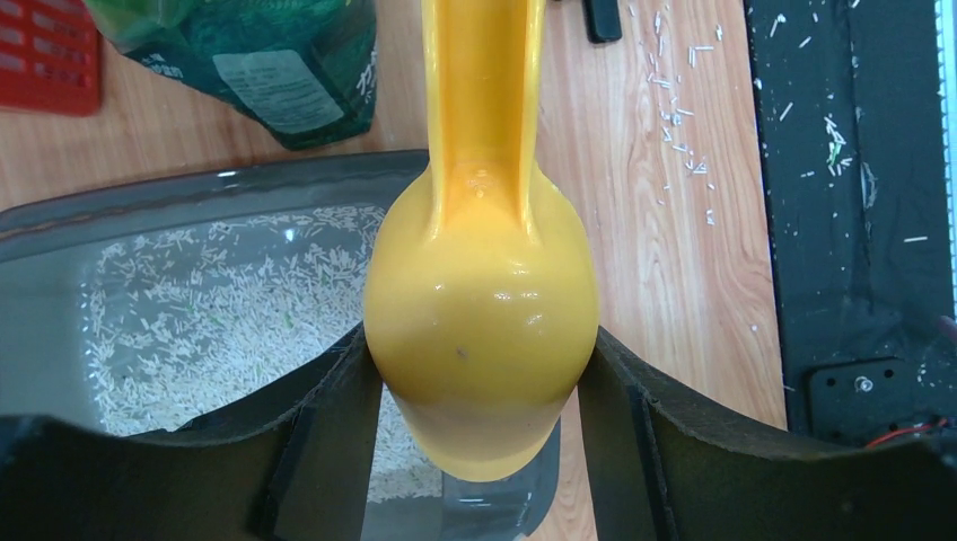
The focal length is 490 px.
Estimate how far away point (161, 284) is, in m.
0.355
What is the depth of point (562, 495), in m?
0.370
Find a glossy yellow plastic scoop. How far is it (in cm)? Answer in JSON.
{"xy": [483, 292], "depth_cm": 9.9}
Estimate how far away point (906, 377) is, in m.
0.343
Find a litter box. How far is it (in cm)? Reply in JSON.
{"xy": [181, 281], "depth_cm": 35.4}
